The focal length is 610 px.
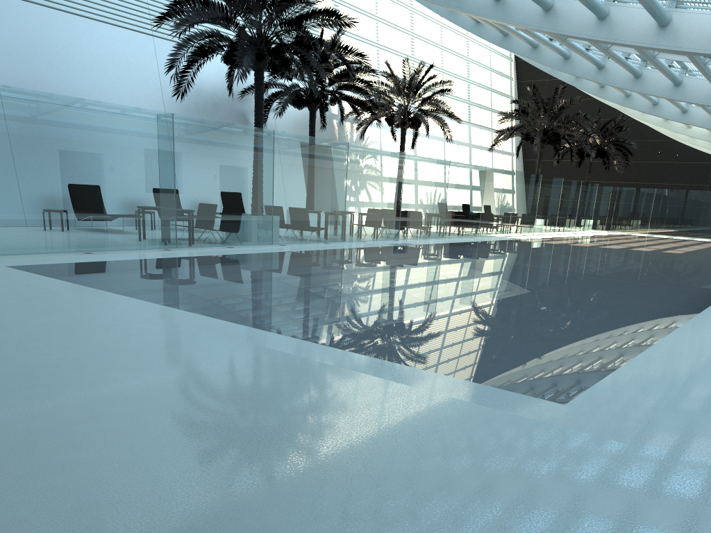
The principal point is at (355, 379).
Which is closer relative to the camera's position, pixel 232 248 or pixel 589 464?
pixel 589 464

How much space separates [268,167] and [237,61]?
2.70 meters

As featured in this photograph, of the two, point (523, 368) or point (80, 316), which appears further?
point (80, 316)

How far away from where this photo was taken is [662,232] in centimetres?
3604

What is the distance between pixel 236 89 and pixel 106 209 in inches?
489

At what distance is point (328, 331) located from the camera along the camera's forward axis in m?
6.20

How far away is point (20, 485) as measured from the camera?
8.77ft

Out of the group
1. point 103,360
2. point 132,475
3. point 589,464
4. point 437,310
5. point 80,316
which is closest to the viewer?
point 132,475

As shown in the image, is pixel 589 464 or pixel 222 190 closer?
pixel 589 464

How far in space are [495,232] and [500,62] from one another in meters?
20.1

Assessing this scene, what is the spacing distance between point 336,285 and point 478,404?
5.51 meters

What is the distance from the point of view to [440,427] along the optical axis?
144 inches

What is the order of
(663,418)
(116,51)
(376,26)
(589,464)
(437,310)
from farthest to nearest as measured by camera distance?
(376,26) > (116,51) > (437,310) > (663,418) > (589,464)

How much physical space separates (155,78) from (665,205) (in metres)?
29.7

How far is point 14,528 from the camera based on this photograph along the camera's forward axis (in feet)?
7.69

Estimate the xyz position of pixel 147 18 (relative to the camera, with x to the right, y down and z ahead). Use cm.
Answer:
(-644, -1118, 1876)

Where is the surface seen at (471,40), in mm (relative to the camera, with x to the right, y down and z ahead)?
(6776, -19851, 35483)

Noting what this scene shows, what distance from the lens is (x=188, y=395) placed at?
3930 millimetres

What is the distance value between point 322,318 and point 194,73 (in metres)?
11.5

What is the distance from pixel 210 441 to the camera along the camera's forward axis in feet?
10.7

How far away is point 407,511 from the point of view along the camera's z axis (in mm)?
2649

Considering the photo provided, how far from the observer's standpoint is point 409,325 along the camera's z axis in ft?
22.0

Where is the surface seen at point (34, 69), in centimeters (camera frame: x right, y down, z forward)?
(-855, -824, 1611)
